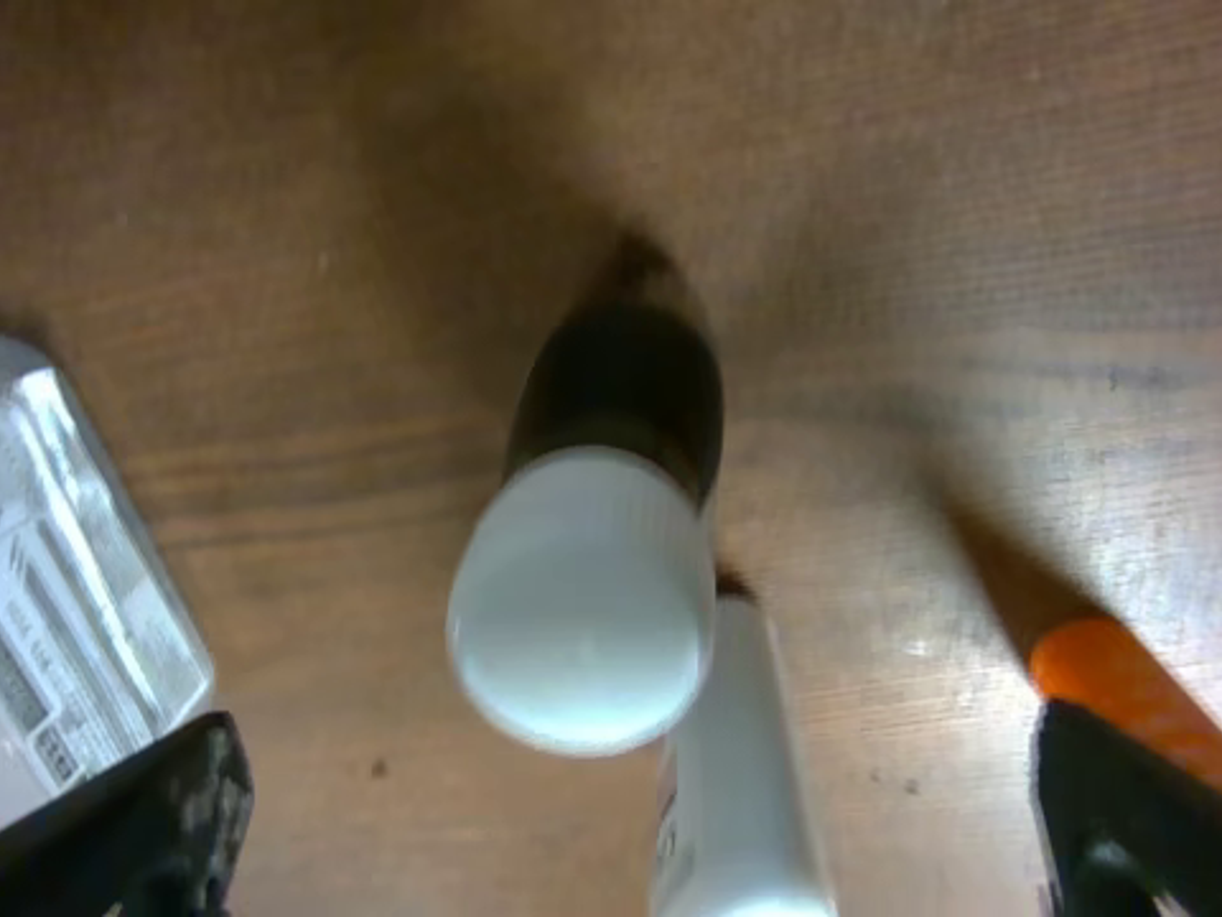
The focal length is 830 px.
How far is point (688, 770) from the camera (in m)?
0.15
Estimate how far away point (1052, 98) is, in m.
0.17
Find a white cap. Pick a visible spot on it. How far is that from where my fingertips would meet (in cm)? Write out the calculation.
Where the fingertips would meet: at (606, 759), depth ≈ 9.5 cm
White cap: at (579, 610), depth ≈ 8.8 cm
Forward = object depth - fingertip depth = 8.8 - 9.5 = -0.7 cm
Right of the fingertips ≈ -0.3 cm
Down from the fingertips ≈ -1.8 cm
Distance = √(forward² + right² + down²) = √((-0.7)² + (-0.3)² + (-1.8)²) = 2.0 cm
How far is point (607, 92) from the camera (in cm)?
17.3
